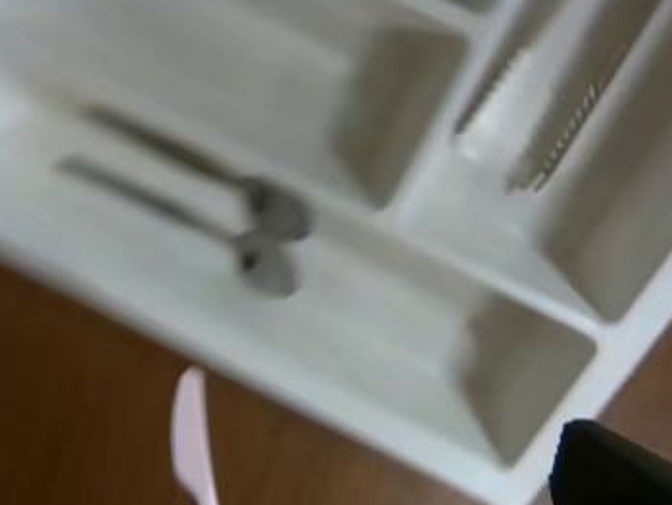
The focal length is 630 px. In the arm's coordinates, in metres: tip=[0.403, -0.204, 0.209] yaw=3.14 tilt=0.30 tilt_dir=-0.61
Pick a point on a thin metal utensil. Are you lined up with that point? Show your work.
Thin metal utensil: pixel (281, 214)
Where the gripper would land: (363, 208)
Error right in the image ≈ -0.042 m
Error up in the image ≈ -0.014 m
Image right, in the arm's axes = (cos(yaw), sin(yaw)) = (cos(3.14), sin(3.14)) = (-1.000, 0.002)
Image up, in the arm's axes = (-sin(yaw), cos(yaw)) = (-0.002, -1.000)
Move = error right × image right + error up × image up = -0.042 × (-1.000, 0.002) + (-0.014) × (-0.002, -1.000) = (0.042, 0.014) m
Goal = tip + move = (0.403, -0.204) + (0.042, 0.014) = (0.445, -0.190) m
Distance to move = √(0.042² + 0.014²) = 0.044 m
Lined up (within 0.02 m)? 0.044 ≥ 0.02, so no
